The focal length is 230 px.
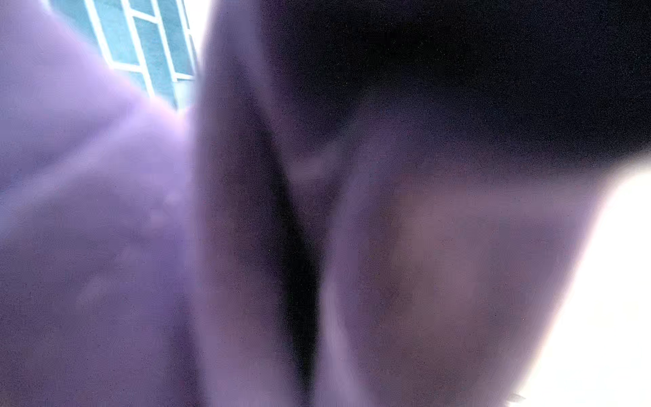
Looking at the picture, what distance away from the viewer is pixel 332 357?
61 mm

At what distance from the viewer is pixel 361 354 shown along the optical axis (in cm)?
5.9

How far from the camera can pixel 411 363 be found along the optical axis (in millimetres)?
59

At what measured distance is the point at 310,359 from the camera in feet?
0.212

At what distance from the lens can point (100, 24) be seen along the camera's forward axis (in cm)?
27.9

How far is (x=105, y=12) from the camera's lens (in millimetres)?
280

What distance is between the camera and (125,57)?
11.95 inches

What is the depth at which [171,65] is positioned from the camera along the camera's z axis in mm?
345
